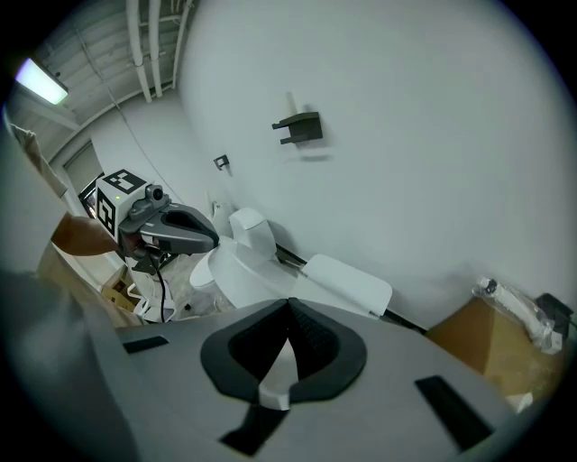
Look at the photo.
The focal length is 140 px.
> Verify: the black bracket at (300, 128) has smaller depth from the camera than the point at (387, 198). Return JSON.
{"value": false}
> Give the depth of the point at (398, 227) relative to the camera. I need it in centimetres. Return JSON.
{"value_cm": 42.4}
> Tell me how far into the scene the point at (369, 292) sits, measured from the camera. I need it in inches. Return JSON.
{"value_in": 18.4}
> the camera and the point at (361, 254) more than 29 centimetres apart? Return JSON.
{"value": true}
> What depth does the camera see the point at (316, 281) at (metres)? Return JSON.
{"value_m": 0.579}
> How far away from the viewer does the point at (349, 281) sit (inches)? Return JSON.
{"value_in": 21.0}
